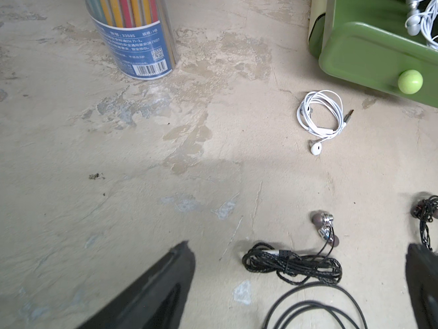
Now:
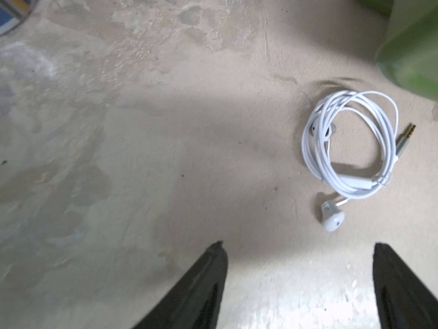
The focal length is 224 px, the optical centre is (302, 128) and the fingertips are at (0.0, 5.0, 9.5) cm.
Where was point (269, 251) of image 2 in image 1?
[286, 164]
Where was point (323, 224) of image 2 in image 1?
[312, 152]
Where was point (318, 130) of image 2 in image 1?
[304, 107]
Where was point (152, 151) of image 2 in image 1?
[228, 120]
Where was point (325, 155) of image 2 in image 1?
[309, 118]
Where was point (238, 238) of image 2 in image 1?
[271, 158]
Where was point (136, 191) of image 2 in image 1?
[223, 136]
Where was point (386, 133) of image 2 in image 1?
[338, 112]
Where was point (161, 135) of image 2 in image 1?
[232, 114]
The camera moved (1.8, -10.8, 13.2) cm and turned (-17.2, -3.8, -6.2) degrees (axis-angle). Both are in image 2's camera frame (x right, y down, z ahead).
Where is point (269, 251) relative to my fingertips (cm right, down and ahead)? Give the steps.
In image 1: (286, 164)
Lens distortion: small
Without the rotation = (286, 164) rotated by (17.2, 3.8, 6.2) degrees = (301, 95)
Parallax in y = 95 - 251 = -156 px
Pixels from centre = 95 - 128 = -33 px
Depth = (focal length · move down - pixels from centre · move ahead) / parallax = (224 · (-10.8) - (-33) · 13.2) / (-156) = (-2419.2 - (-435.6)) / (-156) = -1983.6 / (-156) = 12.7 cm
Right of the camera ≈ -1.9 cm
Down from the camera ≈ 6.5 cm
Offset = (right, down, depth) - fingertips = (-1.9, 6.5, 12.7) - (0.0, 5.0, 9.5) = (-1.9, 1.5, 3.2) cm
Would closing now pinch that exact spot? no
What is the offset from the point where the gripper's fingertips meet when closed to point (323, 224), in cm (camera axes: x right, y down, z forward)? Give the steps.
In image 1: (312, 152)
Lens distortion: small
Without the rotation = (312, 152) rotated by (17.2, 3.8, 6.2) degrees = (328, 86)
Parallax in y = 86 - 224 = -138 px
Pixels from centre = 86 - 128 = -42 px
Depth = (focal length · move down - pixels from centre · move ahead) / parallax = (224 · (-10.8) - (-42) · 13.2) / (-138) = (-2419.2 - (-554.4)) / (-138) = -1864.8 / (-138) = 13.5 cm
Right of the camera ≈ 1.3 cm
Down from the camera ≈ 5.5 cm
Offset = (right, down, depth) - fingertips = (1.3, 5.5, 13.5) - (0.0, 5.0, 9.5) = (1.3, 0.5, 4.0) cm
Would closing now pinch that exact spot? no
